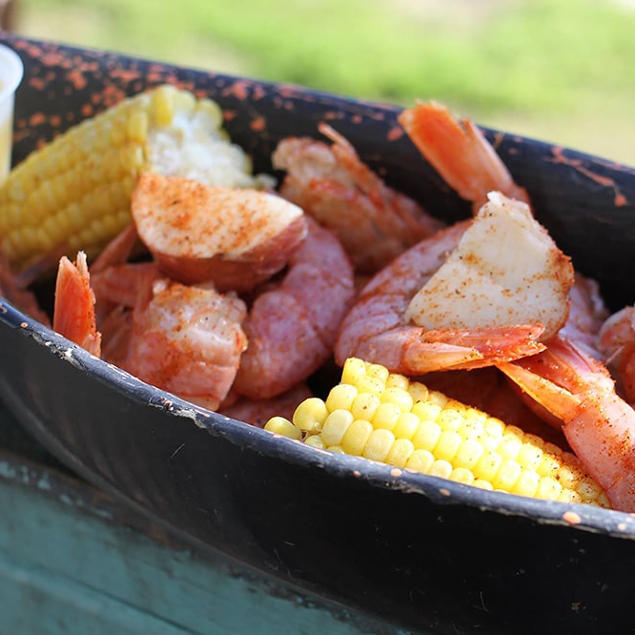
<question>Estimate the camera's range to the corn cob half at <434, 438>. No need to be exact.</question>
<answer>33 cm.</answer>
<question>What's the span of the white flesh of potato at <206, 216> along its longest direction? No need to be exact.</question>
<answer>4 cm.</answer>
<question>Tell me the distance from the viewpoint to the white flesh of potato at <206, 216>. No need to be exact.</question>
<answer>38 cm.</answer>
